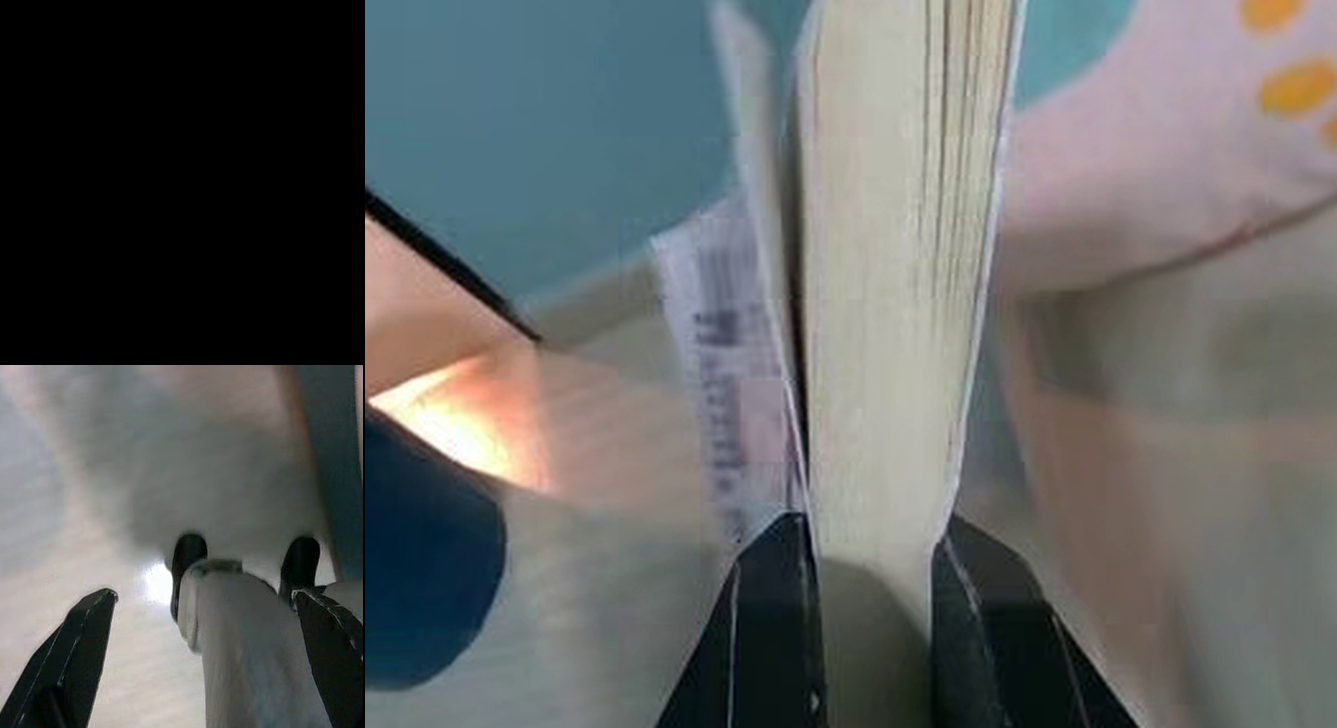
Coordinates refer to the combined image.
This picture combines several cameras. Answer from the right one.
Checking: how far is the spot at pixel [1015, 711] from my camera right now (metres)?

0.075m

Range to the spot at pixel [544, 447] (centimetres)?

102.0cm

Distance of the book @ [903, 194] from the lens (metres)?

0.100m

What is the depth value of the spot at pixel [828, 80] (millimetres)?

100mm

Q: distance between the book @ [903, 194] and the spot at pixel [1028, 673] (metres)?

0.046m

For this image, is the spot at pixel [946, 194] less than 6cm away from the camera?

no

